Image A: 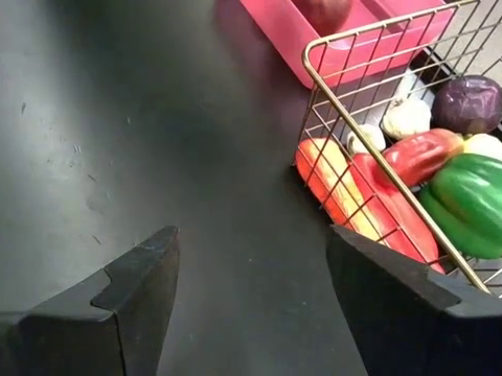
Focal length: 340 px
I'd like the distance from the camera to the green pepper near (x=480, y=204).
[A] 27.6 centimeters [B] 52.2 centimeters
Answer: [A]
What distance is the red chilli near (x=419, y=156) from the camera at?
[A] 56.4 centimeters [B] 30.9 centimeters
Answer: [B]
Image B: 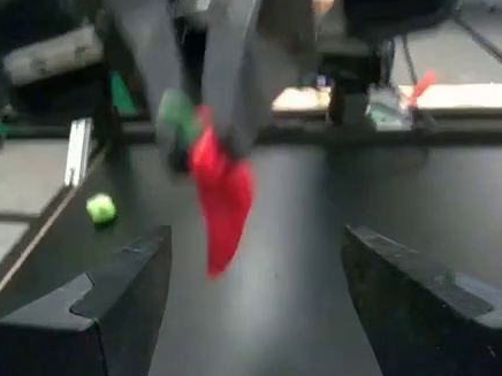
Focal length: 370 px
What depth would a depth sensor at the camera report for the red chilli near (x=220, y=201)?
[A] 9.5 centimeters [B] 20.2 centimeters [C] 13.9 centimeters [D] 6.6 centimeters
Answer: [A]
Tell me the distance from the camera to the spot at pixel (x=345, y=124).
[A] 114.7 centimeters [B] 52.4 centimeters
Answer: [B]
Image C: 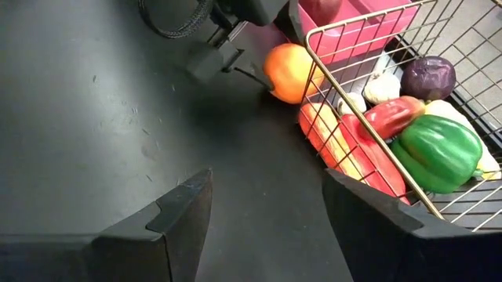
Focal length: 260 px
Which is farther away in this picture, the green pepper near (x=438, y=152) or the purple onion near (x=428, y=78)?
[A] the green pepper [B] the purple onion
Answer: [B]
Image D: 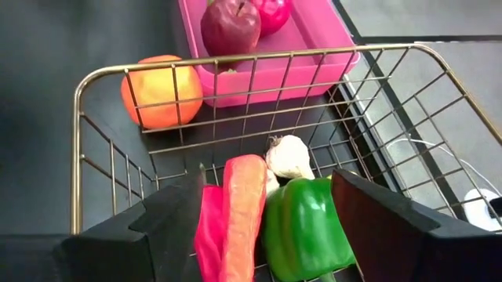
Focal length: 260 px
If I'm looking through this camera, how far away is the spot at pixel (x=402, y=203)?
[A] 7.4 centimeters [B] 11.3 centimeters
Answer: [A]
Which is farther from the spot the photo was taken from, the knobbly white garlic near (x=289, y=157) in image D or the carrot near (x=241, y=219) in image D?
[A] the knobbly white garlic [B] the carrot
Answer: [A]
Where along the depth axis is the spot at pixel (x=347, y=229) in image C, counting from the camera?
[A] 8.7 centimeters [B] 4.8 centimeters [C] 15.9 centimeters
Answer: [A]
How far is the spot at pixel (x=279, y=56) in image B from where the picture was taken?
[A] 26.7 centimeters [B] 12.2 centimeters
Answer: [B]
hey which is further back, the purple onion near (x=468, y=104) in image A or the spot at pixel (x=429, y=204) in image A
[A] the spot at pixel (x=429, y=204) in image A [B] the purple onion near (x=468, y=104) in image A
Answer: [B]
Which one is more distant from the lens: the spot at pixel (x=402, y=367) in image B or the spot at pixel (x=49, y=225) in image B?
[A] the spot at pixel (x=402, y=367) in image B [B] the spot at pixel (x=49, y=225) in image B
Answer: [B]
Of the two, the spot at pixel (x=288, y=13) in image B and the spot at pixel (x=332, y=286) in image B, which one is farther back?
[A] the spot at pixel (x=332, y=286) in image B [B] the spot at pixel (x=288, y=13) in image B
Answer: [A]
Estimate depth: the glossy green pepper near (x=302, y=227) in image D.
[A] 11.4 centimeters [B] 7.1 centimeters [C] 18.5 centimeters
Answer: [C]
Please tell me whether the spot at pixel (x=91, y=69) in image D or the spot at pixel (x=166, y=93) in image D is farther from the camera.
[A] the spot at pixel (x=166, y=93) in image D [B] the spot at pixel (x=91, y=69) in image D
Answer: [B]
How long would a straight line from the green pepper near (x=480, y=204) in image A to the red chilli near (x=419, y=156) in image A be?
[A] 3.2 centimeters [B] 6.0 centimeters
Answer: [B]
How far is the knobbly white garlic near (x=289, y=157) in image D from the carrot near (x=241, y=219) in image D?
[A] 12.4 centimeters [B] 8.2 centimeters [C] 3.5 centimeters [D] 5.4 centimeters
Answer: [B]
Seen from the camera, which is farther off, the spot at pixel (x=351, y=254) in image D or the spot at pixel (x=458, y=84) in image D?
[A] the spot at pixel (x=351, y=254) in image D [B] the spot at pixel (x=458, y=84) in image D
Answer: [B]
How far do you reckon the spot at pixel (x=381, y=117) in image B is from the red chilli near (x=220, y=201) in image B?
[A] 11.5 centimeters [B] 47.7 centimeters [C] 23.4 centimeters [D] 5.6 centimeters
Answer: [B]
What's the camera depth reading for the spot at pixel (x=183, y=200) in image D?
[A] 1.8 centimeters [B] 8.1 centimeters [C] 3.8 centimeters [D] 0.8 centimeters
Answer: [B]
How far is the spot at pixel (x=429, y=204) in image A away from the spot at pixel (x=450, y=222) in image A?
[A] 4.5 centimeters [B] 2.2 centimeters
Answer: [B]
